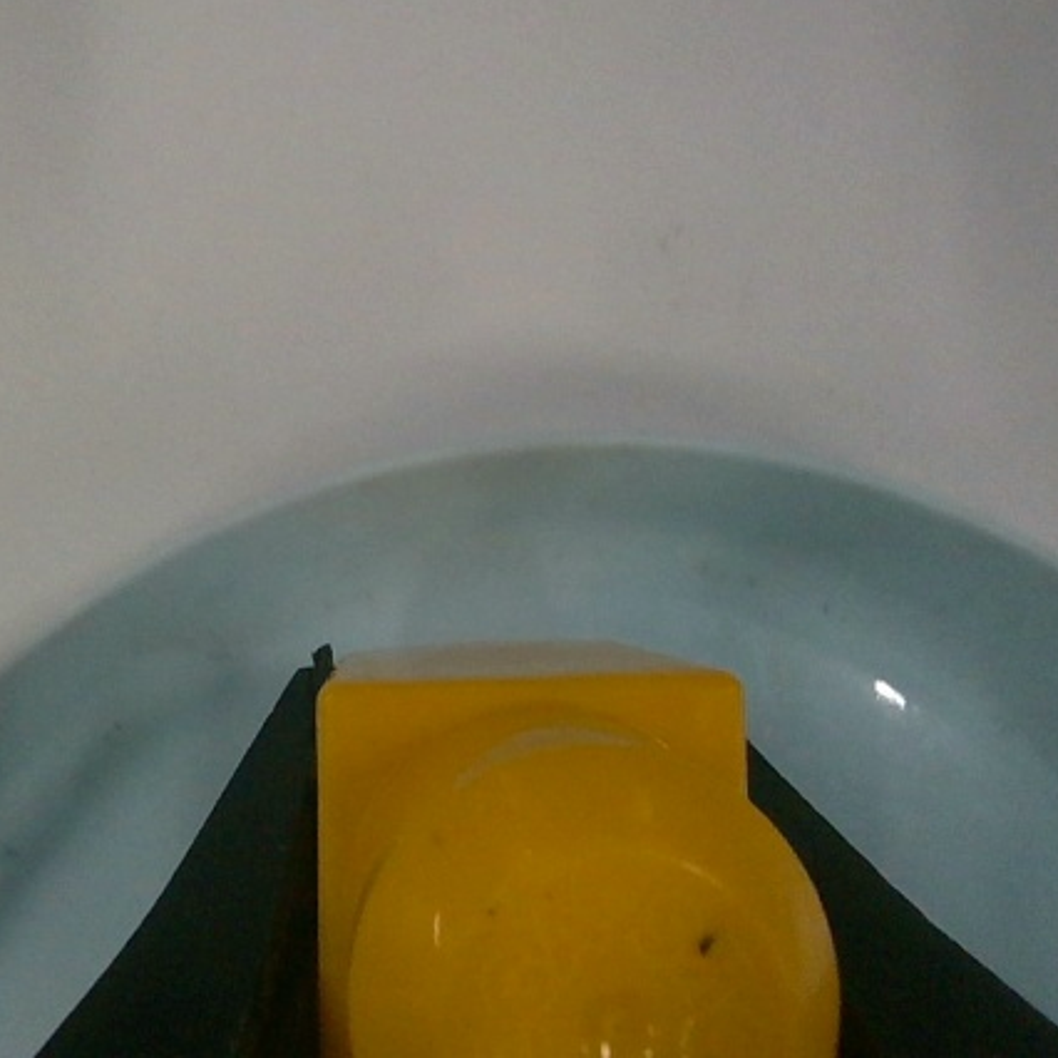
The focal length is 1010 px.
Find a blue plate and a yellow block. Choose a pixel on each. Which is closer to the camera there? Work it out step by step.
Blue plate: at (78, 714), depth ≈ 11.3 cm
Yellow block: at (535, 848), depth ≈ 6.0 cm
Compare the depths: 6.0 < 11.3
Closer to the camera: yellow block
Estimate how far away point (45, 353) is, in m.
0.133
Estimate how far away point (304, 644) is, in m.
0.114
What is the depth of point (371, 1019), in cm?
6.1
